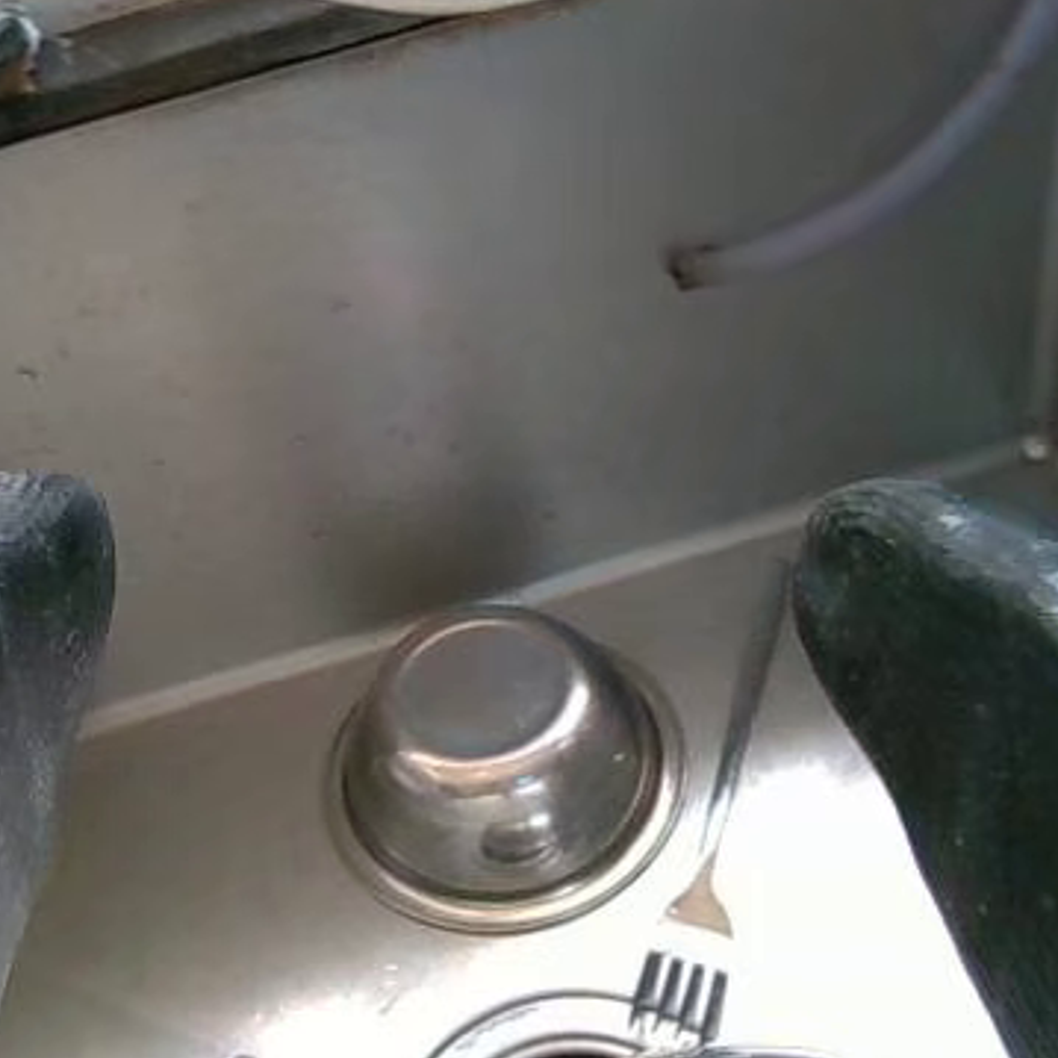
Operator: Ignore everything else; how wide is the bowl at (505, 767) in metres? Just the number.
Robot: 0.100
